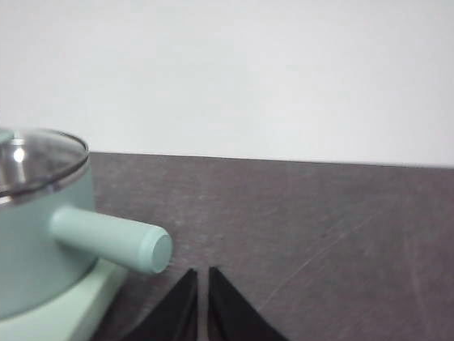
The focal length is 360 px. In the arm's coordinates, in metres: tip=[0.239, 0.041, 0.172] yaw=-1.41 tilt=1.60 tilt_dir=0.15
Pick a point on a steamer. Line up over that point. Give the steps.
Steamer: at (9, 244)
Spot straight below the gripper: below the image
Offset right in the image ≈ -0.128 m
Offset up in the image ≈ 0.107 m
Image right, in the arm's axes = (cos(yaw), sin(yaw)) = (cos(-1.41), sin(-1.41)) = (0.160, -0.987)
Image up, in the arm's axes = (-sin(yaw), cos(yaw)) = (0.987, 0.160)
Move = offset right × image right + offset up × image up = -0.128 × (0.160, -0.987) + 0.107 × (0.987, 0.160) = (0.085, 0.143) m
New position = tip + move = (0.239, 0.041) + (0.085, 0.143) = (0.324, 0.184) m
Length of the move = √(0.085² + 0.143²) = 0.166 m
Already lined up (within 0.02 m)? 0.166 ≥ 0.02, so no
